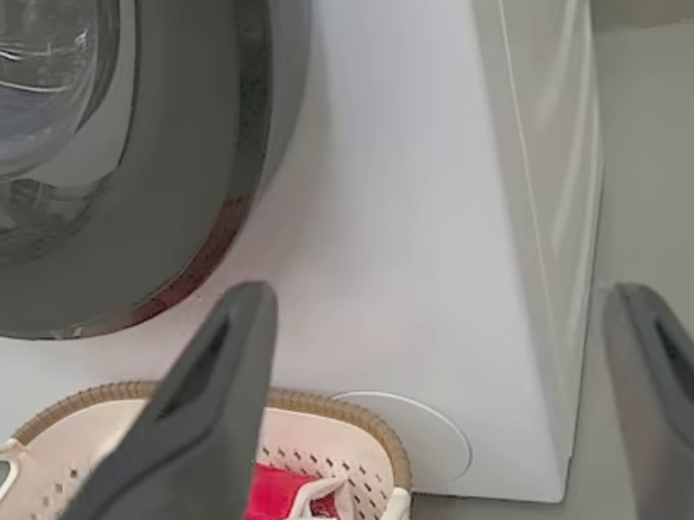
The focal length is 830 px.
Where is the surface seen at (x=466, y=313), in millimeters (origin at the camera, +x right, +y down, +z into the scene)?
(64, 28, 449)

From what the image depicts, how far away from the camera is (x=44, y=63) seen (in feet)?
1.54

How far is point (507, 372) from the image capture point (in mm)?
472

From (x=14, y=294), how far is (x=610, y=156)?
59.5 centimetres

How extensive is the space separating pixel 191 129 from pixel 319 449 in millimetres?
245

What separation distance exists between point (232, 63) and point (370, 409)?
26.9cm

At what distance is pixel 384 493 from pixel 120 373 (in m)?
0.20

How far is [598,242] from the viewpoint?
0.76 metres

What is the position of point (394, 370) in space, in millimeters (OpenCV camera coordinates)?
(28, 64, 499)

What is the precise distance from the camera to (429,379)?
49.7 cm

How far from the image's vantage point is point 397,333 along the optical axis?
47.7 centimetres

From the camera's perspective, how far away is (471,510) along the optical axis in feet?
1.91

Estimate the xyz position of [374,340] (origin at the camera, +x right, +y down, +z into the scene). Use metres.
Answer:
(0.016, 0.045, 0.487)

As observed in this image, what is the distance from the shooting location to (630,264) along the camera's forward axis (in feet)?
2.37

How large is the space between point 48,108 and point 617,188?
0.55 meters

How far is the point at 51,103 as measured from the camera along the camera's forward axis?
0.47 m

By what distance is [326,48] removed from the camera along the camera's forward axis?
363 mm
